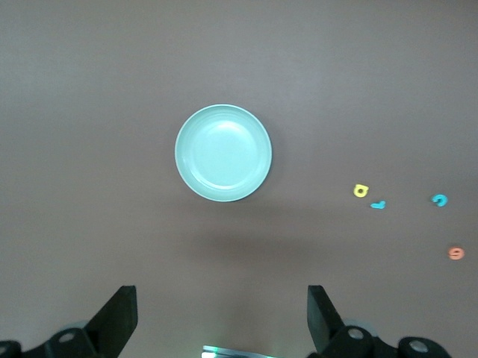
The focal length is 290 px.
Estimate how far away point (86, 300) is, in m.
0.703
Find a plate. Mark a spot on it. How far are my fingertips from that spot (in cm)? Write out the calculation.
Where the fingertips would meet: pixel (223, 291), depth ≈ 16.4 cm
Plate: pixel (222, 151), depth ≈ 60.5 cm
Forward = object depth − fingertip depth = 60.5 − 16.4 = 44.1 cm
Right of the fingertips ≈ -2.8 cm
Down from the fingertips ≈ -12.7 cm
Straight-line distance = √(forward² + right² + down²) = √(44.1² + (-2.8)² + (-12.7)²) = 46.0 cm
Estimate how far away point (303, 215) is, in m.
0.616
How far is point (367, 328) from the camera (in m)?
0.641
